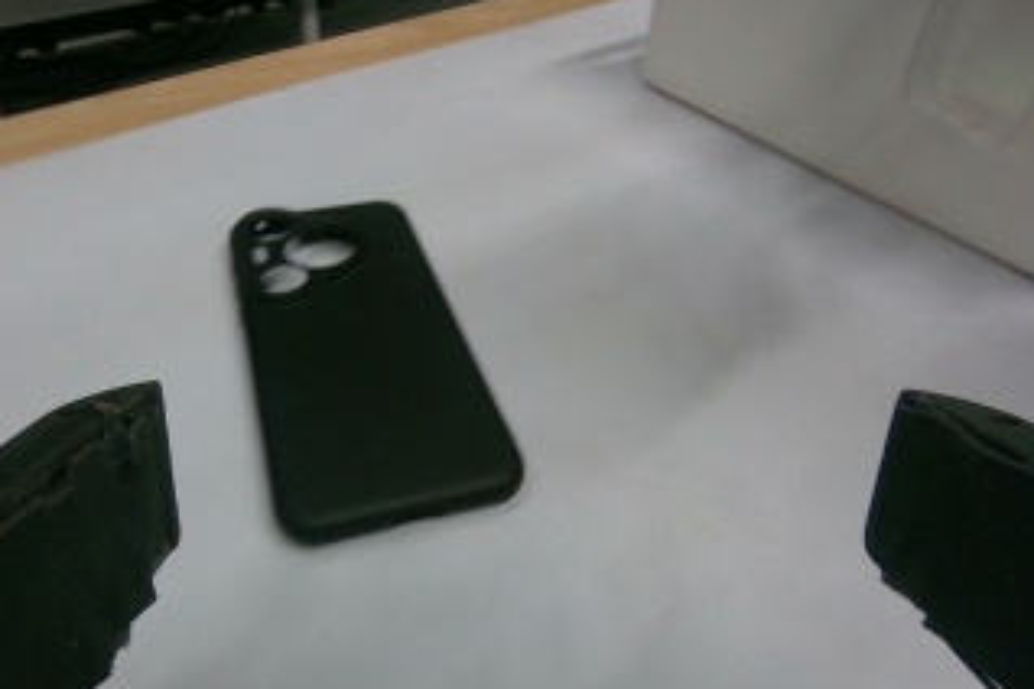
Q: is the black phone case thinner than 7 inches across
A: yes
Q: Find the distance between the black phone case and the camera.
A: 8.7 inches
